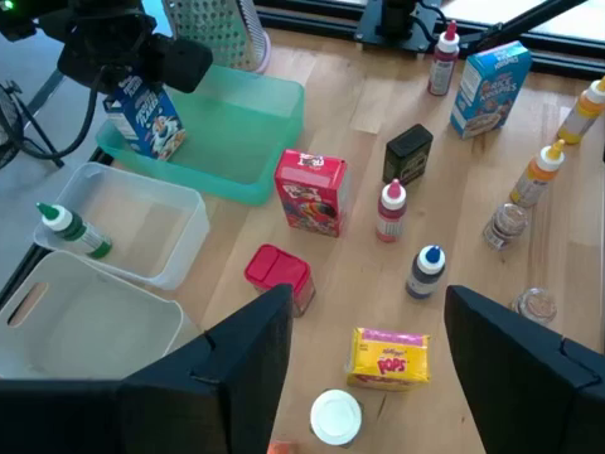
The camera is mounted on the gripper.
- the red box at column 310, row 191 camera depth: 461 mm
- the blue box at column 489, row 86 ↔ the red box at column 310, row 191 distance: 276 mm
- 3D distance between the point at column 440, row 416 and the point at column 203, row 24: 617 mm
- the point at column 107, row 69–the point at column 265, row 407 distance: 445 mm
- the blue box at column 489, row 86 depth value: 511 mm
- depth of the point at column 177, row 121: 623 mm
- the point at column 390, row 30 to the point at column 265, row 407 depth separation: 598 mm
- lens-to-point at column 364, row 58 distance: 697 mm
